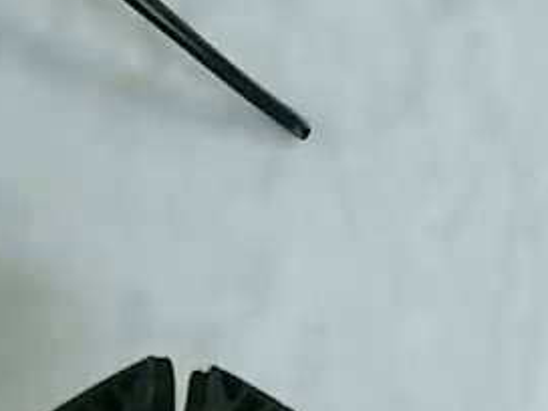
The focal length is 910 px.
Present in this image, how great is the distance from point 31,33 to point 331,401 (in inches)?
3.44

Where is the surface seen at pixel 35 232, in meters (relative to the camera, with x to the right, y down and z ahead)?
(-0.042, 0.005, 0.160)

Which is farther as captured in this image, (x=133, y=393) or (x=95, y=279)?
(x=95, y=279)

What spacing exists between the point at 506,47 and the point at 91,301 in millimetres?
99

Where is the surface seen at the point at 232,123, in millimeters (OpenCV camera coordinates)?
(-8, -15, 174)

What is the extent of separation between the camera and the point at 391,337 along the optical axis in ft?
0.573

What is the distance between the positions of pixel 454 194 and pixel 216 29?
0.057 meters

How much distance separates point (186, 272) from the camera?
0.166 metres

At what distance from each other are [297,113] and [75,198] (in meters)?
0.045

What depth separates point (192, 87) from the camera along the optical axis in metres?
0.173

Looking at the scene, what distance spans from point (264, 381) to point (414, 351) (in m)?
0.030

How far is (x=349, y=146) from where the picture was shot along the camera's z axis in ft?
0.591

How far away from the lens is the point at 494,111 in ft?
0.625

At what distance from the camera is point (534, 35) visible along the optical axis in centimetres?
19.7

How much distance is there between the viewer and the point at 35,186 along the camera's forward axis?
0.161 m

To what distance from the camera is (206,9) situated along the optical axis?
17.7cm

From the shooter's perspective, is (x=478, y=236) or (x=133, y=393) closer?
(x=133, y=393)

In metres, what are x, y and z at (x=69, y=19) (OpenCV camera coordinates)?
(-0.038, -0.034, 0.169)

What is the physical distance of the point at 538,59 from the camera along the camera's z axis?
0.642ft
